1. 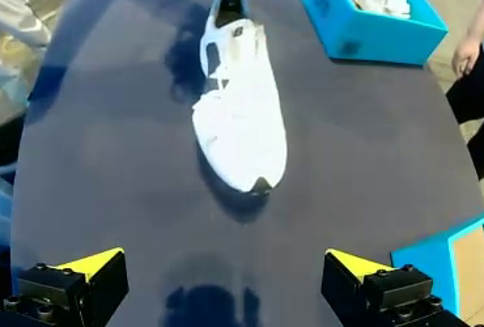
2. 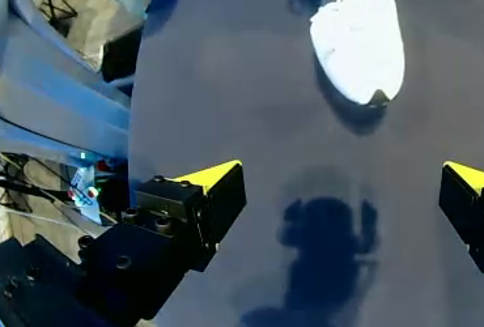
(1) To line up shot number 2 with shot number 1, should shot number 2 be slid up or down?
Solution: down
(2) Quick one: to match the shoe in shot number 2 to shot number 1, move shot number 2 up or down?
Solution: down
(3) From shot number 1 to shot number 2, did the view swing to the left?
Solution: yes
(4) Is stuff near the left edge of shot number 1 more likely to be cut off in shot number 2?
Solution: no
